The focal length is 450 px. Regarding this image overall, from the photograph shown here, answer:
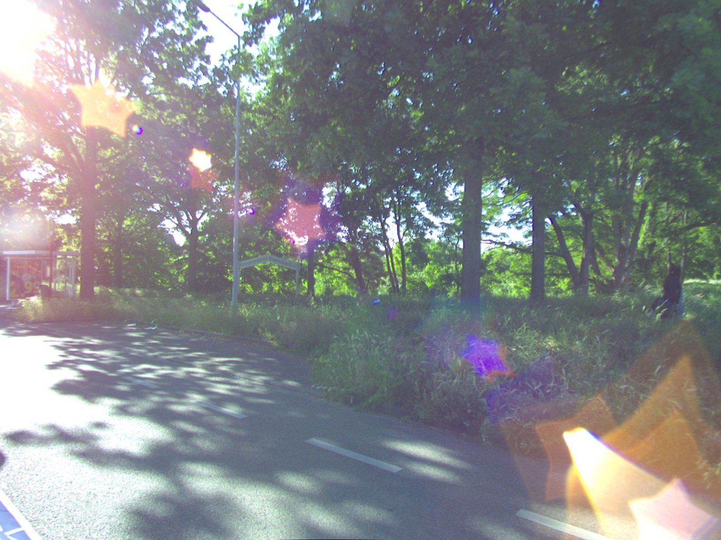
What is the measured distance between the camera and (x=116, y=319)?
14.0 meters

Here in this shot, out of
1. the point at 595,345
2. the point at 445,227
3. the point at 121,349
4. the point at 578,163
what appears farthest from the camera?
the point at 445,227

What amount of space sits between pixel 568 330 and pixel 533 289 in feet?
25.0

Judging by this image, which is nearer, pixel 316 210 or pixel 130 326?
pixel 130 326

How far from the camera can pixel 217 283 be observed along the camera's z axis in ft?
97.8

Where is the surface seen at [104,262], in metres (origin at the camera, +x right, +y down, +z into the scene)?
(-19.72, -0.57, 33.47)

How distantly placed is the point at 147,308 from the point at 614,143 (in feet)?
44.3

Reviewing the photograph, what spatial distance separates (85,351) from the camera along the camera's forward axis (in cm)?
905

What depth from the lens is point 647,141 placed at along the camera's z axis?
20.9 feet

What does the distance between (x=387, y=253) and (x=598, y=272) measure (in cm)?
1188

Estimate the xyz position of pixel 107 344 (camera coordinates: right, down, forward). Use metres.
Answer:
(-5.78, 1.66, 9.96)

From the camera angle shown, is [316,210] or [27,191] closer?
[316,210]

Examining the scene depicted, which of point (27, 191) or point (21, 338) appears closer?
point (21, 338)

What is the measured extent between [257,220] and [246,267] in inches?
294

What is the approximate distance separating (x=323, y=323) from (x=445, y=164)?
411 centimetres

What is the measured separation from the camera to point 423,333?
732cm

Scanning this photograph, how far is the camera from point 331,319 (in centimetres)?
954

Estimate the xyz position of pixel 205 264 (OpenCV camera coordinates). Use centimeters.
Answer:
(-998, -34, 2834)

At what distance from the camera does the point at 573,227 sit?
22072 mm

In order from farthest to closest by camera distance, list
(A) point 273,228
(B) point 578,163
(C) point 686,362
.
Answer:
(A) point 273,228 → (B) point 578,163 → (C) point 686,362

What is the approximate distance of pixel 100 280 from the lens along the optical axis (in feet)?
109

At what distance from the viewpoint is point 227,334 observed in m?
10.5

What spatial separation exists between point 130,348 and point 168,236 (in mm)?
27608
